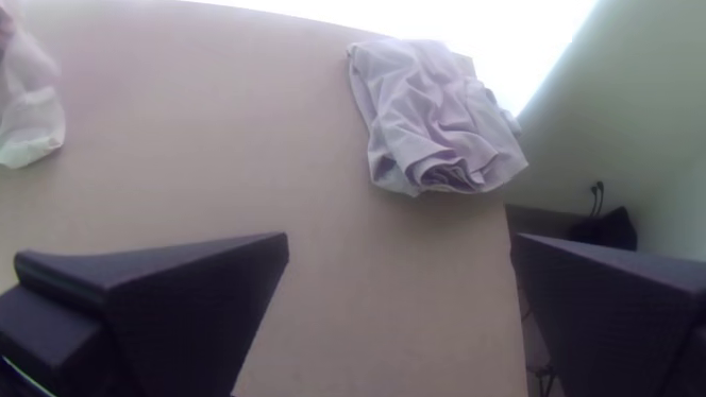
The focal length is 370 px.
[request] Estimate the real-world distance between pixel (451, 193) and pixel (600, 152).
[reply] The actual distance between pixel (451, 193) and pixel (600, 152) is close to 996 millimeters.
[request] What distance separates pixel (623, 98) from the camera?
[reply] The depth of pixel (623, 98) is 870 millimeters.
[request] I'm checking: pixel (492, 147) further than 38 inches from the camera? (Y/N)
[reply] N
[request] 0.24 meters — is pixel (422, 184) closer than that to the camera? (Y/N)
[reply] N
